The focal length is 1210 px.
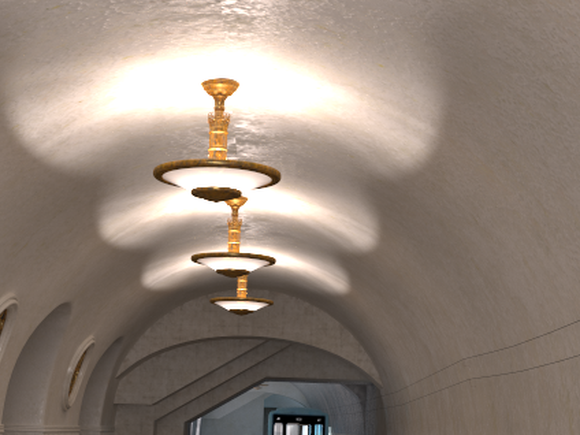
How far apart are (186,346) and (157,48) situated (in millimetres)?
16333

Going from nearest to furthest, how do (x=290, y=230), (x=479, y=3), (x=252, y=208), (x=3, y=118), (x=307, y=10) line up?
(x=479, y=3)
(x=307, y=10)
(x=3, y=118)
(x=252, y=208)
(x=290, y=230)

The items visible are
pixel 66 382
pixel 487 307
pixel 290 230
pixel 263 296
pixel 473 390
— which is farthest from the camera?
pixel 263 296

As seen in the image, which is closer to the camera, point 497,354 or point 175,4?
point 175,4

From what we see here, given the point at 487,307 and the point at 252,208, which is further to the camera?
the point at 252,208

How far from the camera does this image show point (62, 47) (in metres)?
8.12

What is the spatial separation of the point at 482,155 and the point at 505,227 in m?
1.04

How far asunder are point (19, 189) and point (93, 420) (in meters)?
13.0

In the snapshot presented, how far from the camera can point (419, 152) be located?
990cm

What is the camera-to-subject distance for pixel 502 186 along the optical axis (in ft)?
29.6

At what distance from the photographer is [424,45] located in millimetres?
7680

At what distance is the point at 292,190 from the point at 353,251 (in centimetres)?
238

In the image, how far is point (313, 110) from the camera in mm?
10108

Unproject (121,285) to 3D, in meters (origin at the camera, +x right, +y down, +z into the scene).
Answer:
(-2.49, 1.00, 17.75)

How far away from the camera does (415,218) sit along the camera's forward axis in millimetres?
11947

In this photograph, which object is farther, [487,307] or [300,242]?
[300,242]

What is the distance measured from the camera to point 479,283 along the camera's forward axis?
11613mm

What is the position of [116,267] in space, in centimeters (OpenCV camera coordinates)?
(-236, 68, 1644)

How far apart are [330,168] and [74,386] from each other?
337 inches

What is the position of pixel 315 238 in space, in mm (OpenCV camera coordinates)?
(332, 287, 16306)

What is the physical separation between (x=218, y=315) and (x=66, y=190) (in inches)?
489

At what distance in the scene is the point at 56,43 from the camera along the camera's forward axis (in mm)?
8012

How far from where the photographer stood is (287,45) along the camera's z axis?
8.60 metres
